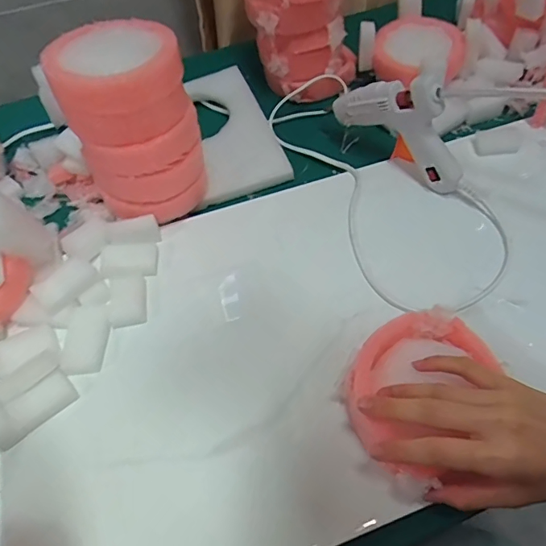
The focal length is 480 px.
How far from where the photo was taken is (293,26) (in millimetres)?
494

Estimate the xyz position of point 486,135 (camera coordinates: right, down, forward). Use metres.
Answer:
(0.222, -0.143, 0.484)

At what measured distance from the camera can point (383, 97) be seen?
421mm

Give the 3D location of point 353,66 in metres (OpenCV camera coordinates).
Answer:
(0.096, -0.245, 0.556)

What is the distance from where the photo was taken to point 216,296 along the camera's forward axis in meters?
0.41

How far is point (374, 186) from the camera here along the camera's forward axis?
0.46 metres

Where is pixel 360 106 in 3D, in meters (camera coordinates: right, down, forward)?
(0.083, -0.158, 0.447)

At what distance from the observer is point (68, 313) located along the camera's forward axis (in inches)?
15.58

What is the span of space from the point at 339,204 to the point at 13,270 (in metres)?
0.28

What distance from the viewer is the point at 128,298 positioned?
0.41 m

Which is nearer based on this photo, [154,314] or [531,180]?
[154,314]

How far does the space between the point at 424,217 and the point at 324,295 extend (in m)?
0.13

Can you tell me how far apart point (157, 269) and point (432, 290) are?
0.24 metres

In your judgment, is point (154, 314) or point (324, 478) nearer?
point (324, 478)

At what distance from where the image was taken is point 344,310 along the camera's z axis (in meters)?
0.40

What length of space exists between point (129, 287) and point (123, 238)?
48 millimetres

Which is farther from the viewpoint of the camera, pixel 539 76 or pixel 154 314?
pixel 539 76

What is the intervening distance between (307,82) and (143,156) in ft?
0.77

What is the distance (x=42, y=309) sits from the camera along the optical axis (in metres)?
0.39

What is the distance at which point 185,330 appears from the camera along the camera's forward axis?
39.9cm

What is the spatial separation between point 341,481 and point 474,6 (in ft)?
1.82

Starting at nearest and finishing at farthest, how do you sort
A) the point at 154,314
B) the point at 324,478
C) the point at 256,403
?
1. the point at 324,478
2. the point at 256,403
3. the point at 154,314

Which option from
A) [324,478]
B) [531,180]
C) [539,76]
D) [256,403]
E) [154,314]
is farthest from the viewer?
[539,76]
